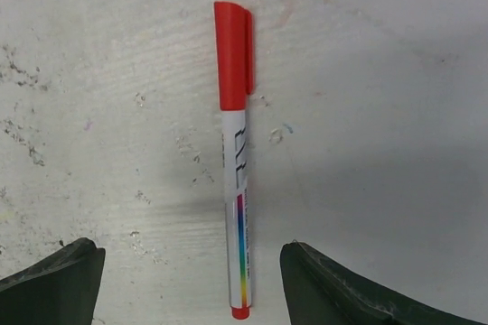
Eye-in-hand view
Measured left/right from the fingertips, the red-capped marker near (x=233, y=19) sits 0.017m to the right.
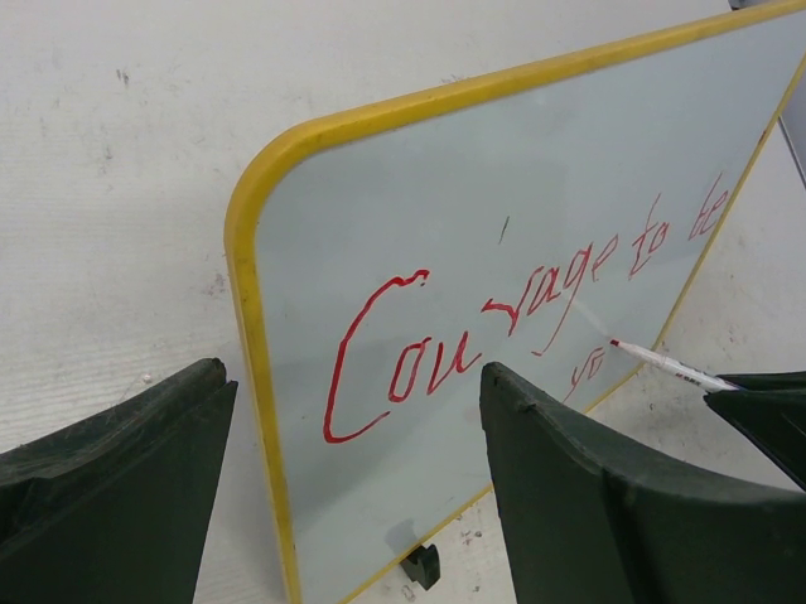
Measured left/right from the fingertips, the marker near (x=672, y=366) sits 0.198m to the right.
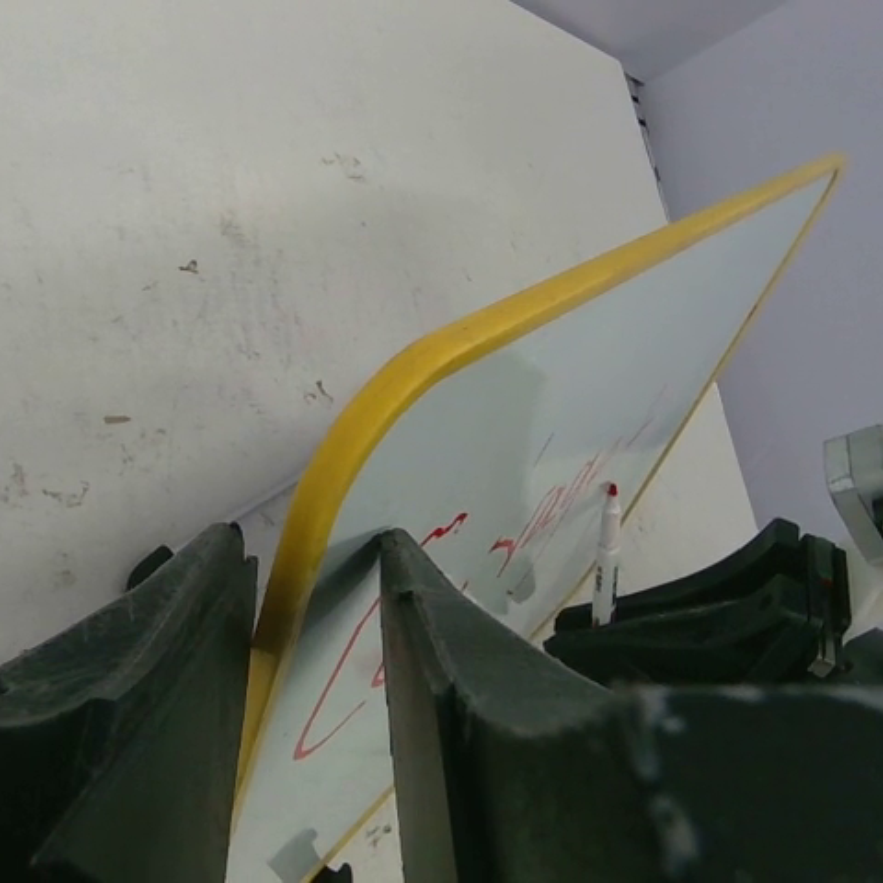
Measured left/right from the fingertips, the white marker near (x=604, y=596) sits 0.135m to the right.
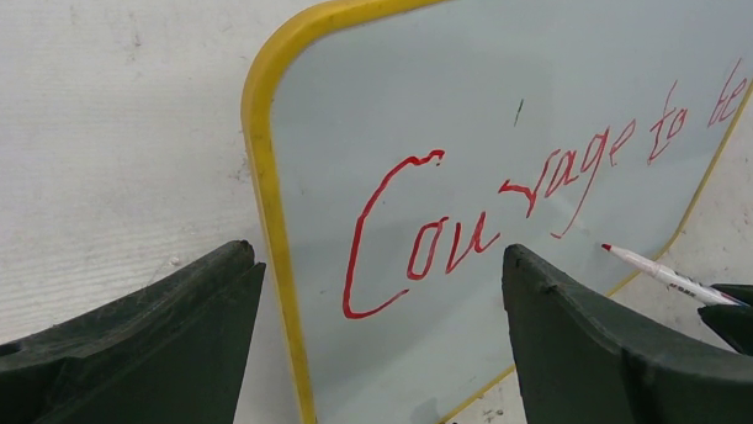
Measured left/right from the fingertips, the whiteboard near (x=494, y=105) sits 0.039m to the right.
